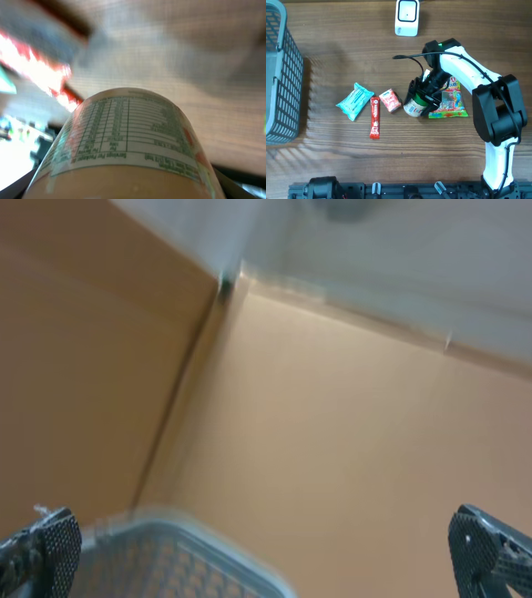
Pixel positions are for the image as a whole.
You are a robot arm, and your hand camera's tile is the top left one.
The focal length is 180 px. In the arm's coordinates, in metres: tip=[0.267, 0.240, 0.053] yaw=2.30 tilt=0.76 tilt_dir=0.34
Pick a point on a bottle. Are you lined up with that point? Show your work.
Bottle: at (127, 137)
Going straight down, the gripper lands at: (159, 68)
Gap right in the picture ≈ -0.001 m
Gap up in the picture ≈ 0.036 m (as if seen from straight overhead; perspective puts the point's pixel below the landing spot)
Picture right, in the arm's axes = (cos(yaw), sin(yaw)) = (cos(2.30), sin(2.30)) = (-0.666, 0.746)
Picture up, in the arm's axes = (-sin(yaw), cos(yaw)) = (-0.746, -0.666)
Move = gap right × picture right + gap up × picture up = -0.001 × (-0.666, 0.746) + 0.036 × (-0.746, -0.666) = (-0.026, -0.025) m
Target = tip + move = (0.267, 0.240) + (-0.026, -0.025) = (0.241, 0.215) m
Distance to move = √((-0.026)² + (-0.025)²) = 0.036 m
Lined up (within 0.02 m)? 0.036 ≥ 0.02, so no
